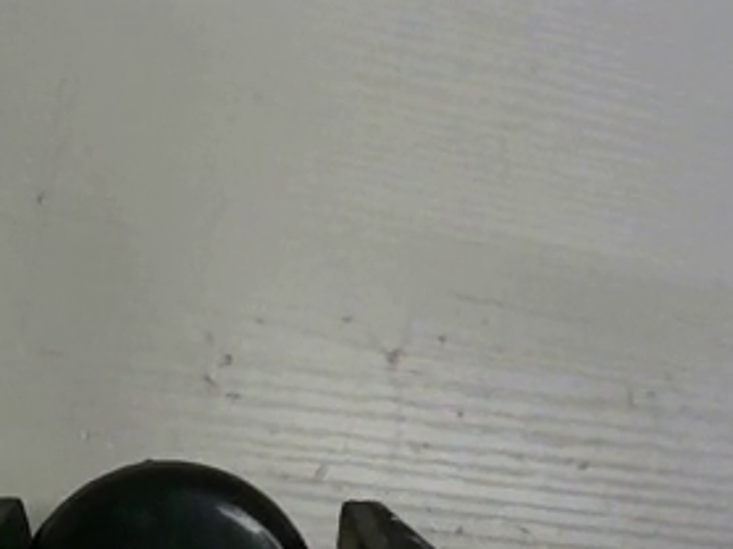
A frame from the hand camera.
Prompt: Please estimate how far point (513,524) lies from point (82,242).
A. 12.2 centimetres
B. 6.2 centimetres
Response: A

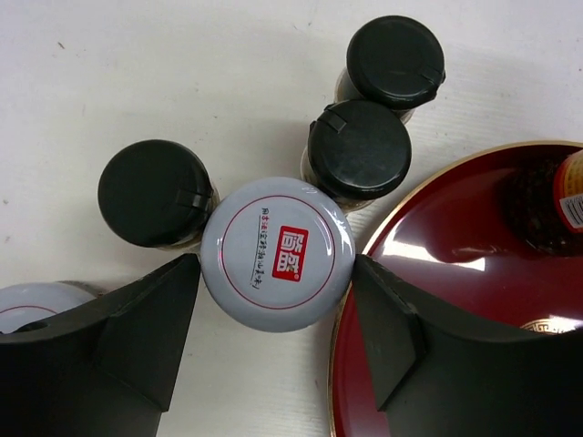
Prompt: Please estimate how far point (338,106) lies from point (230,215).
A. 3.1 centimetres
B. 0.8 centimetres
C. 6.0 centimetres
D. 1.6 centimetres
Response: C

